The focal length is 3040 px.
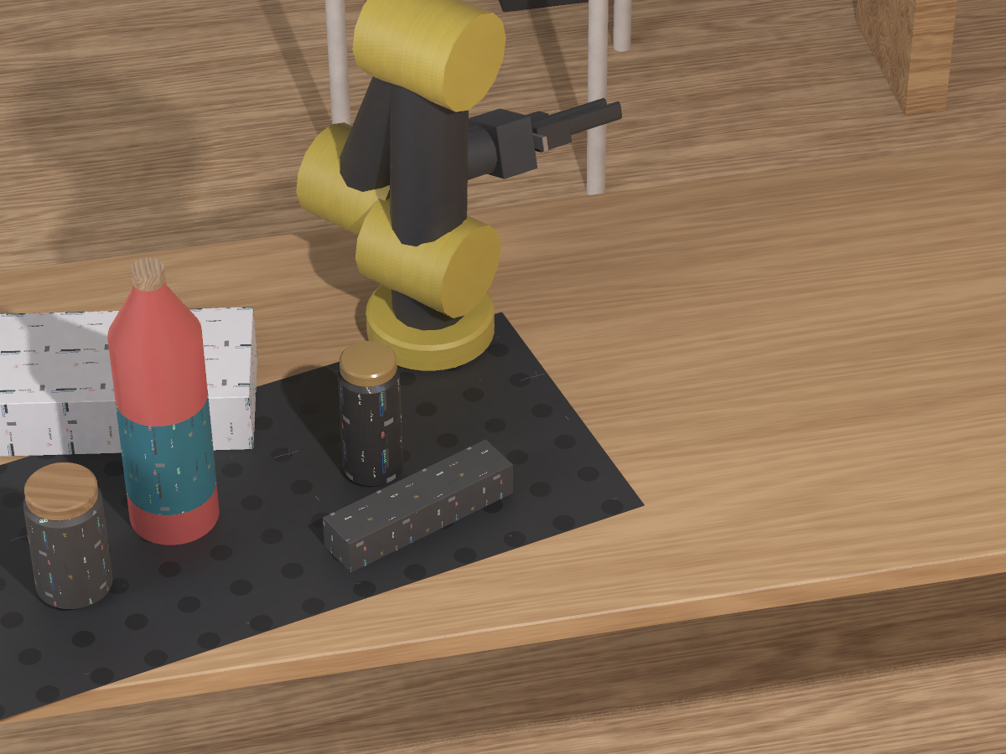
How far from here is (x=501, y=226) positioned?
3.337 metres

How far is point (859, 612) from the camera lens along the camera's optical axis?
3852mm

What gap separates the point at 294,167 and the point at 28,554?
1.700 m

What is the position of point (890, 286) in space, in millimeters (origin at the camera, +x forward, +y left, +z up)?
(3253, -415, 97)

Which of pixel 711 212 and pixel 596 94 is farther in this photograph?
pixel 596 94

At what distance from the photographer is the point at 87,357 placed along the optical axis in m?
3.065

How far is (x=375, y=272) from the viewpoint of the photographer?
122.88 inches

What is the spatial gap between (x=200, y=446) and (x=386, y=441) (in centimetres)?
19.2

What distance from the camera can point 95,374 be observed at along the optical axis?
3.045 metres

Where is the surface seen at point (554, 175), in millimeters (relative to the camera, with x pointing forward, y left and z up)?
(4554, -77, 302)

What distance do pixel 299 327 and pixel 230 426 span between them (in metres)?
0.205

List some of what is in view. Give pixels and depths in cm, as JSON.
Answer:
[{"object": "jar", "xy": [370, 413], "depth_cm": 295.0}, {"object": "bottle", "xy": [163, 411], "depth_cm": 284.7}]

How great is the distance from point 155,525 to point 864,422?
2.377ft

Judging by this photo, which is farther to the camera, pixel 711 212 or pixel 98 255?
pixel 98 255

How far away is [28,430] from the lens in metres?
3.036

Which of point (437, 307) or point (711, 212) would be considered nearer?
point (437, 307)

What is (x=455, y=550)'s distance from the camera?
295.0 cm

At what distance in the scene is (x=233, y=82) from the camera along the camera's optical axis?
15.563 feet
